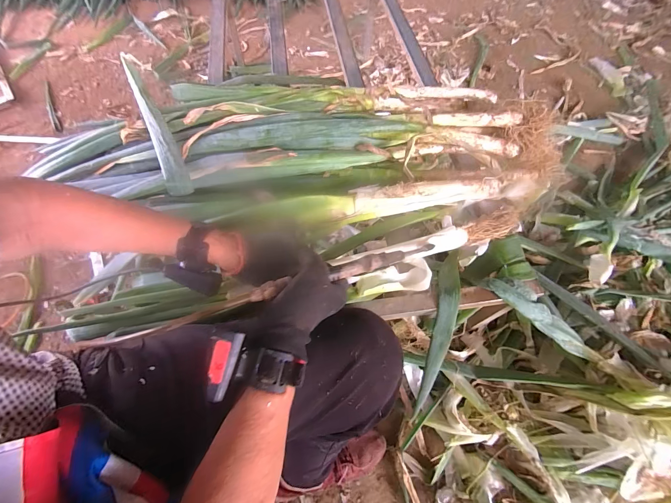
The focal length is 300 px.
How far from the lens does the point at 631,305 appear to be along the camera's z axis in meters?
0.69

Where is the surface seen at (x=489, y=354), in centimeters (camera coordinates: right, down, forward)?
(34.5, 23.2, 67.4)

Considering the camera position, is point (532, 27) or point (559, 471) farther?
point (532, 27)

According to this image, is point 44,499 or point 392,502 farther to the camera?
point 392,502

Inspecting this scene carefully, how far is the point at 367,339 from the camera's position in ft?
1.19

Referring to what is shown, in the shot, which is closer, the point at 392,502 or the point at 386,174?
the point at 386,174

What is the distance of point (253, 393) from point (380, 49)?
1.52 meters

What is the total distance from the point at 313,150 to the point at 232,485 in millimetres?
462

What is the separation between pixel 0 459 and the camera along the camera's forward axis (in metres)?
0.20

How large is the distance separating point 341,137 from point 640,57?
1.68 m

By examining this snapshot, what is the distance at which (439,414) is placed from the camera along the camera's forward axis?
0.67m

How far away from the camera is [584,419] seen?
0.59m

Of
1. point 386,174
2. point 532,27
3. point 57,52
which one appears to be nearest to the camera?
point 386,174

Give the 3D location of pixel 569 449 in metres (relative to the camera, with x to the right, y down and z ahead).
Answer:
(0.462, 0.391, 0.591)

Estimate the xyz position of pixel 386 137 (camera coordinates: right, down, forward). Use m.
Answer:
(0.094, -0.210, 0.552)

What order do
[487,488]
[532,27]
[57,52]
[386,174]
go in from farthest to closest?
[532,27]
[57,52]
[487,488]
[386,174]

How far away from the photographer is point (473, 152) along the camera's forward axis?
54.1cm

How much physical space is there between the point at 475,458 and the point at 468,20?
1.81 meters

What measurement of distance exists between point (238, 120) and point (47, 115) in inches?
44.20

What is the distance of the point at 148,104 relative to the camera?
20.40 inches

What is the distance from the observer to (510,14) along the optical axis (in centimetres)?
153.0

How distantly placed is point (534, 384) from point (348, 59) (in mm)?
858

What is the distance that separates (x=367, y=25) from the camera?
4.678ft
